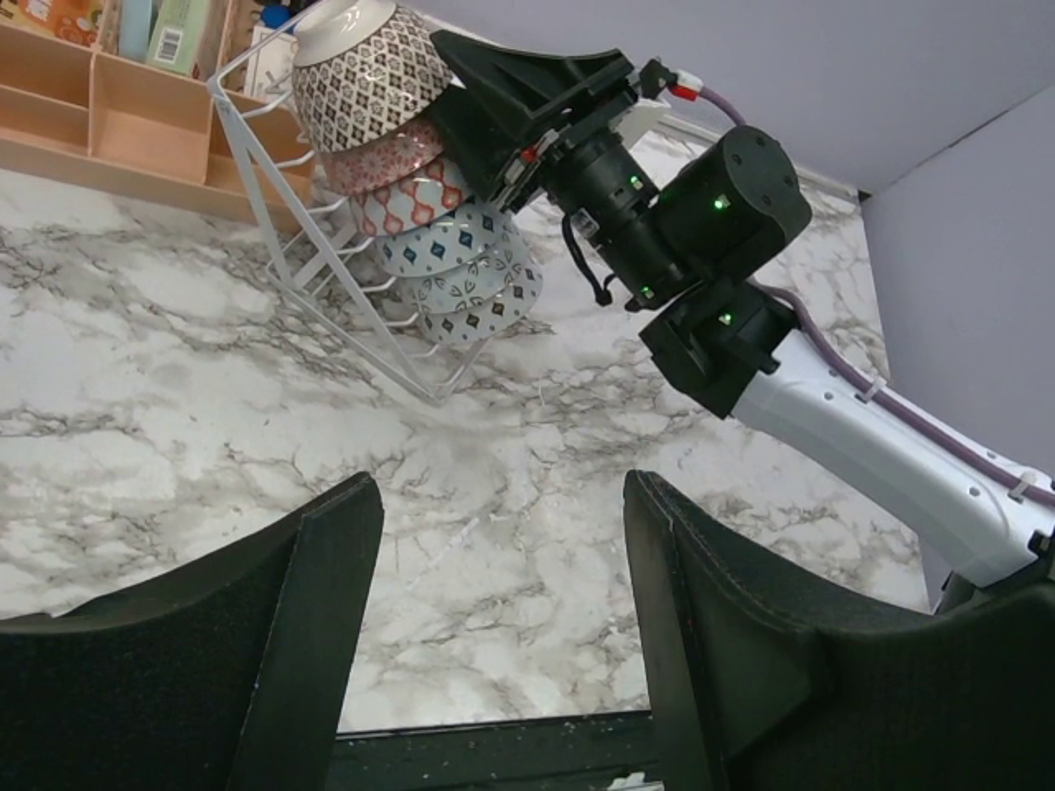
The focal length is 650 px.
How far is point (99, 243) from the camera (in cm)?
52.0
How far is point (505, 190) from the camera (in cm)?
41.9
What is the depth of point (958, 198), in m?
0.928
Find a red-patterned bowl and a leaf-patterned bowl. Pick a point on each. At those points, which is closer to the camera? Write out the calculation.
Red-patterned bowl: pixel (434, 190), depth ≈ 44.3 cm
Leaf-patterned bowl: pixel (467, 287), depth ≈ 49.8 cm
Depths: 44.3 < 49.8
Closer: red-patterned bowl
